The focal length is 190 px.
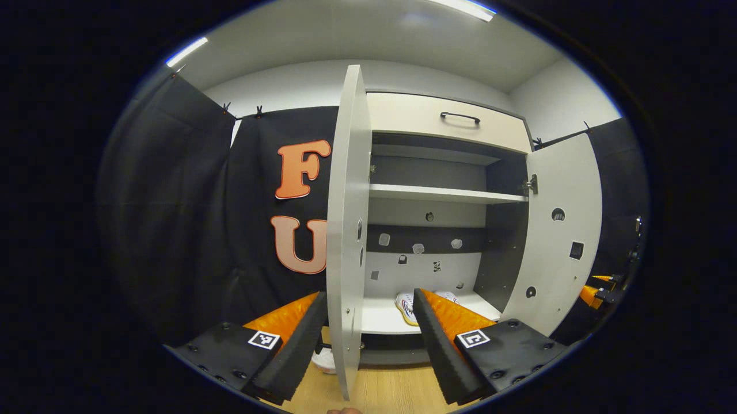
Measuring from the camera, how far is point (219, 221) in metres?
0.665

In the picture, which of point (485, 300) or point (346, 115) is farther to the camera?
point (485, 300)

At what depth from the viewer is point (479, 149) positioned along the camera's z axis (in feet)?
1.526

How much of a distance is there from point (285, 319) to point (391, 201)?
2.089 feet

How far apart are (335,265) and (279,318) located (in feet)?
0.257

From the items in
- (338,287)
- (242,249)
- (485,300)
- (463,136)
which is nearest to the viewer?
(338,287)

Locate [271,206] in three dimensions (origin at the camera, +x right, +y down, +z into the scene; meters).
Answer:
(-0.478, -0.019, 0.819)

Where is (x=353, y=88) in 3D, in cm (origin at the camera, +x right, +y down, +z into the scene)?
(-1.6, -15.3, 16.4)

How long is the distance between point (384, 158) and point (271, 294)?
101.6 centimetres

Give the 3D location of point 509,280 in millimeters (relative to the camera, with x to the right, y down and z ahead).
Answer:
(487, 280, 449)

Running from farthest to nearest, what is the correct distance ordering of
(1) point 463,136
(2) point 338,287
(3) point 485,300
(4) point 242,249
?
(4) point 242,249 > (3) point 485,300 > (1) point 463,136 > (2) point 338,287

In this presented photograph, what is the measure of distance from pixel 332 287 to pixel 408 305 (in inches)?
21.78

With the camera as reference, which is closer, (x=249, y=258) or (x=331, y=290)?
(x=331, y=290)

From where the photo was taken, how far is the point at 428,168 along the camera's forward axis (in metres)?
0.693

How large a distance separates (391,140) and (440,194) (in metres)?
0.223

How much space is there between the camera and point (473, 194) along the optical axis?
0.452 meters

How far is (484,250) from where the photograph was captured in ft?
2.147

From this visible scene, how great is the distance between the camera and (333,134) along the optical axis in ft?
2.750

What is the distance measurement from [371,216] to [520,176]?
1.876 feet

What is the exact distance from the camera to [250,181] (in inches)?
32.23

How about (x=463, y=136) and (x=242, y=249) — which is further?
(x=242, y=249)

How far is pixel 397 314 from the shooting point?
559 millimetres

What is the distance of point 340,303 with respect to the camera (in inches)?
6.25
